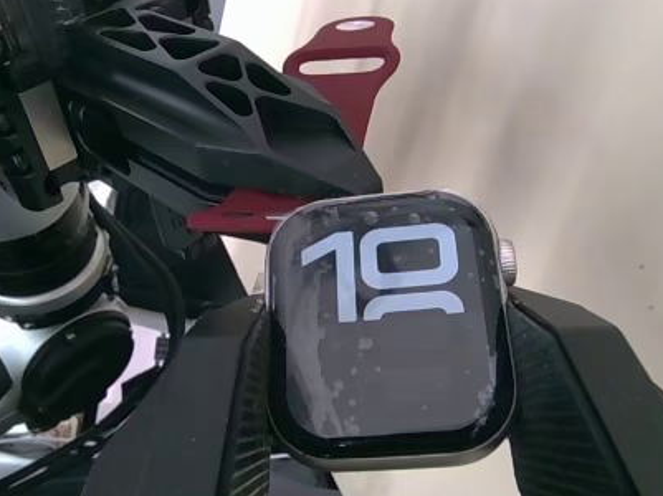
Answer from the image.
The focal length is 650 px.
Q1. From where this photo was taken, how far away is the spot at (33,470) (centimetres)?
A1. About 28.7 centimetres from the camera.

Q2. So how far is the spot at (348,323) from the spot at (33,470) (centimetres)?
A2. Around 25.2 centimetres.

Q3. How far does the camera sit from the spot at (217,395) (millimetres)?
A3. I'd say 71 millimetres.

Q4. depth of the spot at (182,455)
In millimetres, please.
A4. The camera is 63 millimetres from the spot at (182,455).

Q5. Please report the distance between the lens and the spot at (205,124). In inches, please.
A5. About 4.3 inches.

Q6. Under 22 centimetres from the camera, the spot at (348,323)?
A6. Yep.

